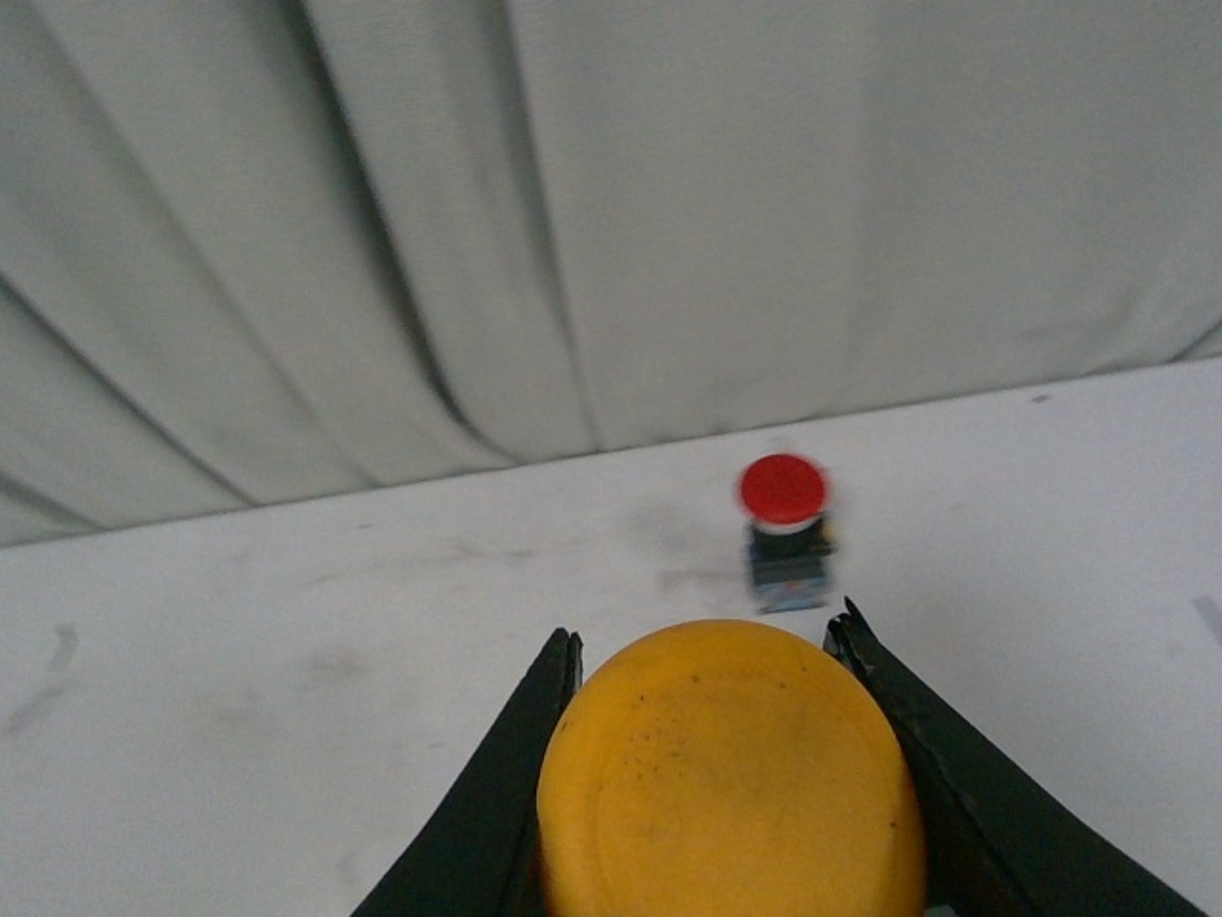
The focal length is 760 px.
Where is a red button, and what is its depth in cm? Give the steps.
Position in the image: (783, 488)
Edges: (739, 489), (827, 489)
Apparent span = 827 − 739 = 88 px
Physical span ≈ 3.6 cm
Depth = focal length × physical span / apparent span = 760 × 3.6 / 88 = 31.1 cm
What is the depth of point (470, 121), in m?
0.282
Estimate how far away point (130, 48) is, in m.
0.251
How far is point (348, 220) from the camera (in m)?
0.309
